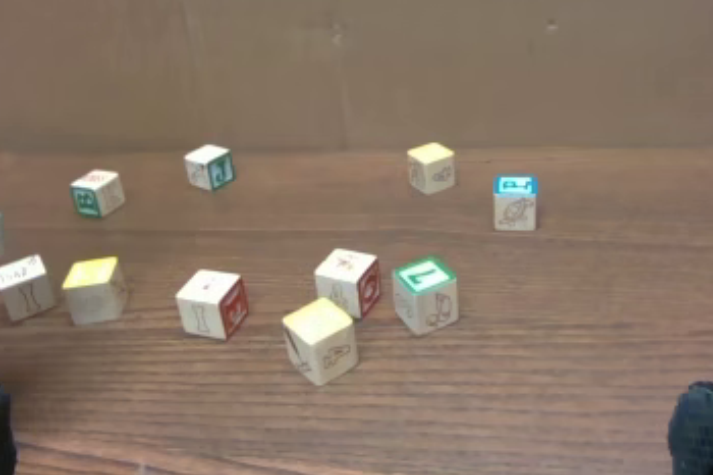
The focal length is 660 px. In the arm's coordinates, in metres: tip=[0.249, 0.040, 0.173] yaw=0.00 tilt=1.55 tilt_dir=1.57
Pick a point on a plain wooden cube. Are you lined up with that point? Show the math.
Plain wooden cube: at (314, 327)
Spot straight below the gripper: below the picture
Gap right in the picture ≈ -0.039 m
Gap up in the picture ≈ 0.218 m
Picture right, in the arm's axes = (cos(yaw), sin(yaw)) = (cos(0.00), sin(0.00)) = (1.000, 0.000)
Picture up, in the arm's axes = (-sin(yaw), cos(yaw)) = (0.000, 1.000)
Move = gap right · picture right + gap up · picture up = -0.039 · (1.000, 0.000) + 0.218 · (0.000, 1.000) = (-0.039, 0.218) m
Target = tip + move = (0.249, 0.040) + (-0.039, 0.218) = (0.210, 0.258) m
Length of the move = √((-0.039)² + 0.218²) = 0.221 m
Lined up (within 0.02 m)? 0.221 ≥ 0.02, so no
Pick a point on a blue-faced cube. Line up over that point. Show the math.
Blue-faced cube: at (514, 186)
Spot straight below the gripper: below the picture
Gap right in the picture ≈ 0.098 m
Gap up in the picture ≈ 0.357 m
Picture right, in the arm's axes = (cos(yaw), sin(yaw)) = (cos(0.00), sin(0.00)) = (1.000, 0.000)
Picture up, in the arm's axes = (-sin(yaw), cos(yaw)) = (0.000, 1.000)
Move = gap right · picture right + gap up · picture up = 0.098 · (1.000, 0.000) + 0.357 · (0.000, 1.000) = (0.098, 0.357) m
Target = tip + move = (0.249, 0.040) + (0.098, 0.357) = (0.347, 0.397) m
Length of the move = √(0.098² + 0.357²) = 0.370 m
Lined up before the move (within 0.02 m)? 0.370 ≥ 0.02, so no
